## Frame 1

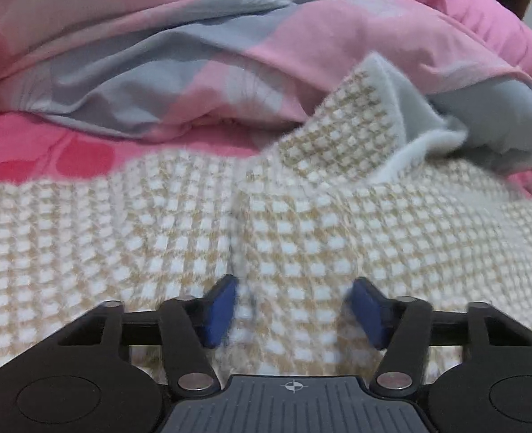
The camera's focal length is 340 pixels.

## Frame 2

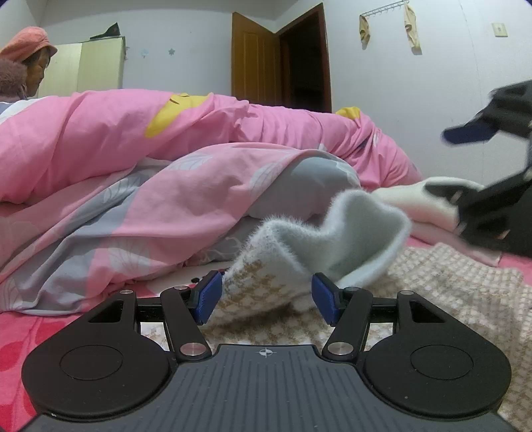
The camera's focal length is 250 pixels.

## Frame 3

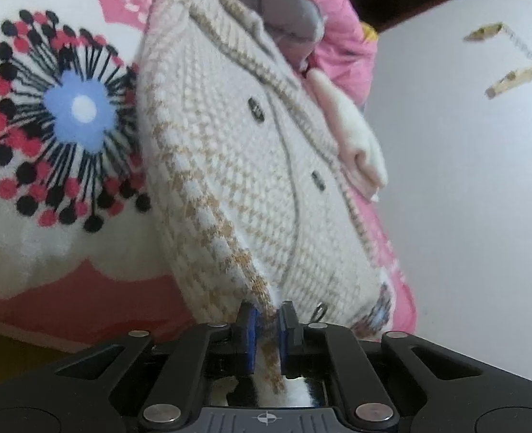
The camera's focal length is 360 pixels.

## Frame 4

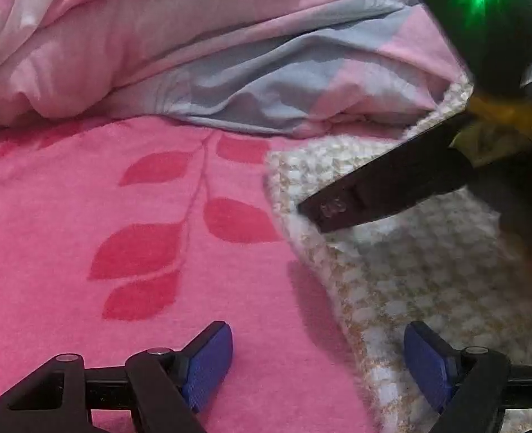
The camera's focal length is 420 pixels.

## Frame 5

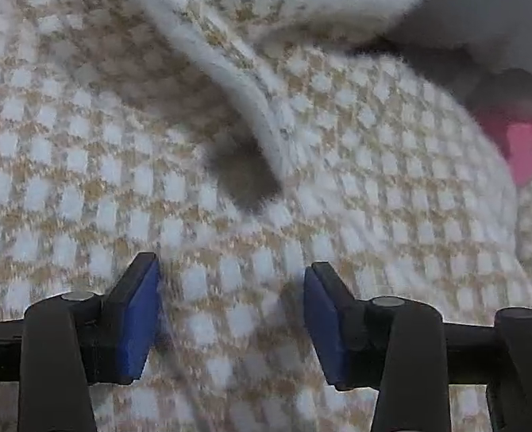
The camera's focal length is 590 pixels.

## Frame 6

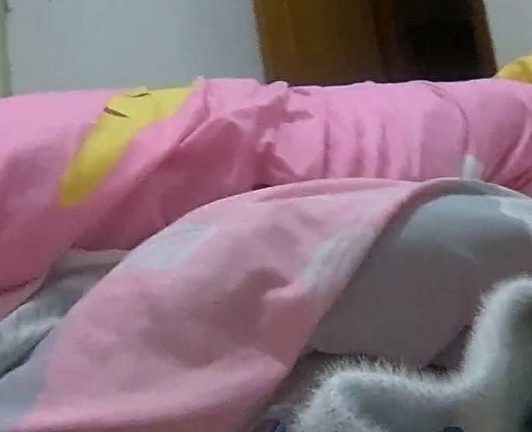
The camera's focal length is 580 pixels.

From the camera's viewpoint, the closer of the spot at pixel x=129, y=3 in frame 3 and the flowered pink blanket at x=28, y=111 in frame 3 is the flowered pink blanket at x=28, y=111 in frame 3.
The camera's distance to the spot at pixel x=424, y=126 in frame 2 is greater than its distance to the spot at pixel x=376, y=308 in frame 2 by 110 centimetres.
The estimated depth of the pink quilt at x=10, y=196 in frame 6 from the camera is 31 centimetres.
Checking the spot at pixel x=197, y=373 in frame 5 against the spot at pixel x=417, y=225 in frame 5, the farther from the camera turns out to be the spot at pixel x=417, y=225 in frame 5.
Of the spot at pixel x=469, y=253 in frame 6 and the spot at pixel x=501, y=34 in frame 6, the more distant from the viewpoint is the spot at pixel x=501, y=34 in frame 6.
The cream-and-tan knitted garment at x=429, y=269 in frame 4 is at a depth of 18 centimetres.
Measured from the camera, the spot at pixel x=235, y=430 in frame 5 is 14 centimetres away.
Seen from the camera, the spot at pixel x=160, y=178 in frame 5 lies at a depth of 18 centimetres.
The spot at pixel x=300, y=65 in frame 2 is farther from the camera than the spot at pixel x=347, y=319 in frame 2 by 208 centimetres.
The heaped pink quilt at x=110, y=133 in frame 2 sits 24 centimetres from the camera.
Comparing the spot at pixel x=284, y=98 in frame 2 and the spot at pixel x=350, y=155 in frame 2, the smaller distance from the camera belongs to the spot at pixel x=350, y=155 in frame 2.
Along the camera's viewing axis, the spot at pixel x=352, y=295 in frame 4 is 17 centimetres out.
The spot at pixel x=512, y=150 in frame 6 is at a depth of 55 centimetres.
